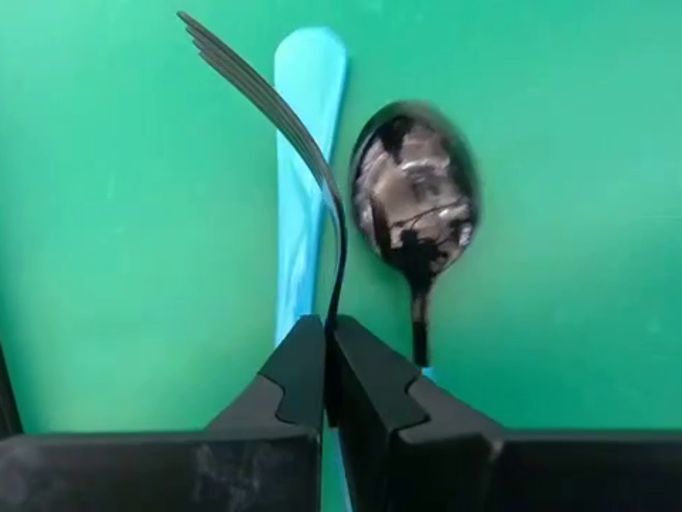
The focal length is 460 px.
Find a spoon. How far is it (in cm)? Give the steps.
Location: (412, 185)
Edge pixels: (374, 250), (479, 203)
Size in pixels = √((479 - 374)² + (250 - 203)²) = 115 px
Actual size ≈ 3.0 cm
Depth = focal length × actual size / size in pixels = 460 × 3.0 / 115 = 12.0 cm
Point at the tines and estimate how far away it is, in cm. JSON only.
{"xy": [213, 41], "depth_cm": 14.4}
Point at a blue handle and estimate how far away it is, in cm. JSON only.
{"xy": [306, 169], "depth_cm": 13.1}
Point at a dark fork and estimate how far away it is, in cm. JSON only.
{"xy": [290, 123], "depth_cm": 13.1}
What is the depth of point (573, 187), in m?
0.128
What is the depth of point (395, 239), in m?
0.119
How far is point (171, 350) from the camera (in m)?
0.133
